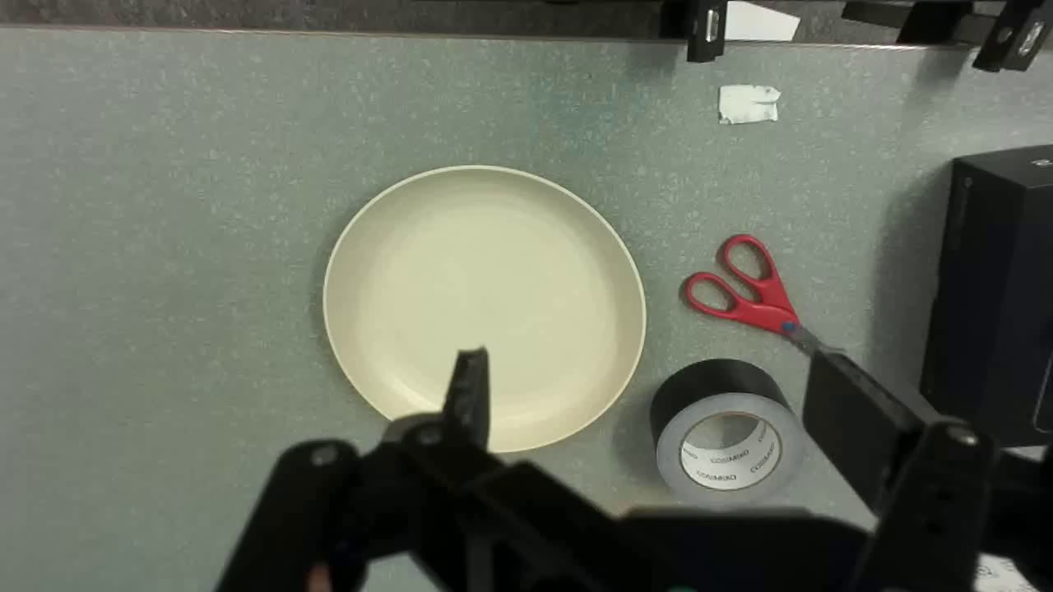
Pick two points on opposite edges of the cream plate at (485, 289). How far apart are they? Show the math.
Actual size ≈ 25.5 cm
Edge pixels: (330, 256), (641, 352)
Size in pixels = sqrt((641 - 330)^2 + (352 - 256)^2) = 325 px
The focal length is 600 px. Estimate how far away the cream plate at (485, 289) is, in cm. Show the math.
Depth = focal length * actual size / size in pixels = 600 * 25.5 / 325 = 47.1 cm
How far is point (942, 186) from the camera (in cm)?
43.9
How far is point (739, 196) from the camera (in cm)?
45.2
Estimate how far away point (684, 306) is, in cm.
49.5
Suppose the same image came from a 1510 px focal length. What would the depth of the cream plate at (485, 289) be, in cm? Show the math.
Depth = focal length * actual size / size in pixels = 1510 * 25.5 / 325 = 118.5 cm
